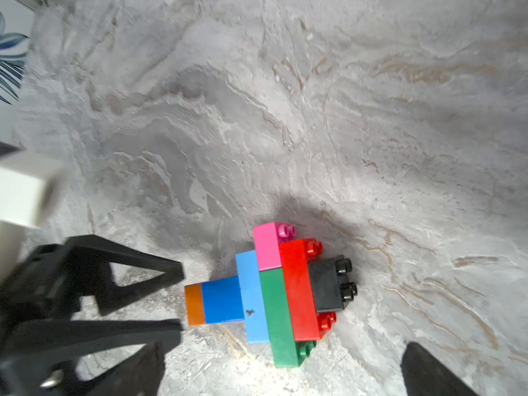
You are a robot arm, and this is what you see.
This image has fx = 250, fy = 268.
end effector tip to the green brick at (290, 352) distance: 0.080 metres
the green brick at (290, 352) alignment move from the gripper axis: Right by 0.004 metres and down by 0.063 metres
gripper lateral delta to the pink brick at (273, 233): Left by 0.009 metres
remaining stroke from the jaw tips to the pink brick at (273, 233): 0.093 metres
